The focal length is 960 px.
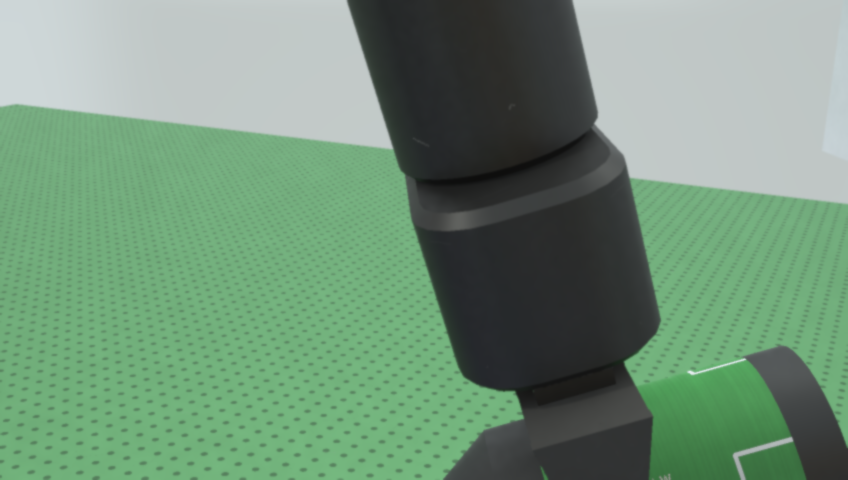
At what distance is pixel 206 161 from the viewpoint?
15.555 ft

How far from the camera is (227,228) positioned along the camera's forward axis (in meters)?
3.672

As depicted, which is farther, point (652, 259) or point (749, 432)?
point (652, 259)

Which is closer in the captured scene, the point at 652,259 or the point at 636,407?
the point at 636,407

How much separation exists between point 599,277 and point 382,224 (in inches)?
138.20

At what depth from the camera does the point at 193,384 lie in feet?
7.879

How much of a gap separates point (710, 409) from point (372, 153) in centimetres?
470.0

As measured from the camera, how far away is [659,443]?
0.307 m

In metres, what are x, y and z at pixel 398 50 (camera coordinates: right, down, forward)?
(-0.007, -0.050, 0.253)

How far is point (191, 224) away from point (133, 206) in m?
0.381

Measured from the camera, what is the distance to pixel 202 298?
296.6 cm

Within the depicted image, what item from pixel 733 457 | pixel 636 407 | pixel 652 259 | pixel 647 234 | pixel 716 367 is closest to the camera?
pixel 636 407

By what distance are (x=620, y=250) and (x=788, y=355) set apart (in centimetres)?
10.7

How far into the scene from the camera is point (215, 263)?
328.2cm

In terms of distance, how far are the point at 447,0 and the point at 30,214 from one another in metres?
3.899

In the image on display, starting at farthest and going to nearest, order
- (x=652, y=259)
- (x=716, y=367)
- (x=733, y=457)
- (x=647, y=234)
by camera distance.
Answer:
(x=647, y=234), (x=652, y=259), (x=716, y=367), (x=733, y=457)

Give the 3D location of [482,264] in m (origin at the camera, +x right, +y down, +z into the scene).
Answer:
(0.015, 0.006, 0.247)

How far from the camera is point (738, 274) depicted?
10.672ft

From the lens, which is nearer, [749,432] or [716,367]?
[749,432]

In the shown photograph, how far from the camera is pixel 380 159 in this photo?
484.0cm

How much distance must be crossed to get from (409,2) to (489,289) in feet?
0.250

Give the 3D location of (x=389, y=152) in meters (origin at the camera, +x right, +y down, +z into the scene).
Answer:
(-0.179, -0.454, 4.999)

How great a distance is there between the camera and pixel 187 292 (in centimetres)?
301.4
